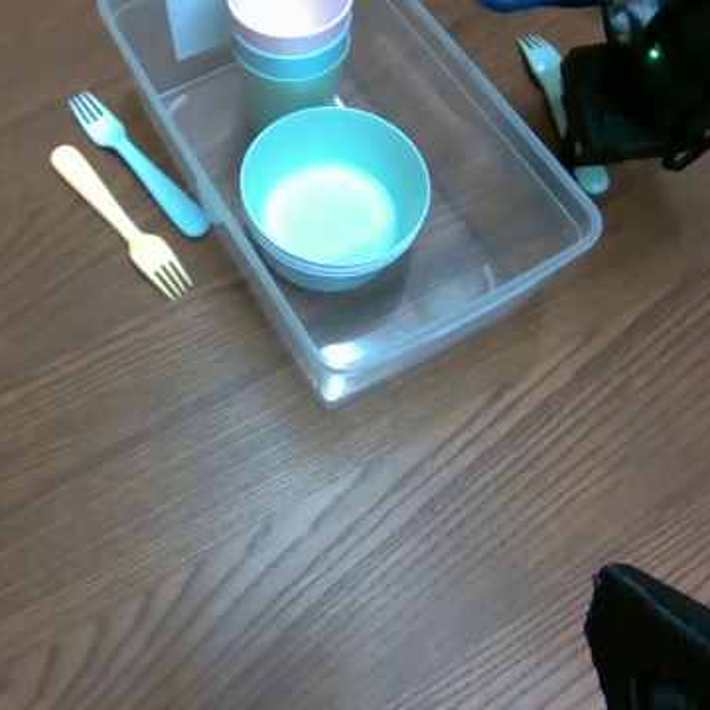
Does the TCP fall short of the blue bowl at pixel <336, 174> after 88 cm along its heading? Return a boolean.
False

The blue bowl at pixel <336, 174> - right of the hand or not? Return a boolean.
True

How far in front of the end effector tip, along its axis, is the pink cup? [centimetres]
35.4

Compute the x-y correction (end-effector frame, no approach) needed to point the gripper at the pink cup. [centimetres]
right: 0.7, up: 8.1

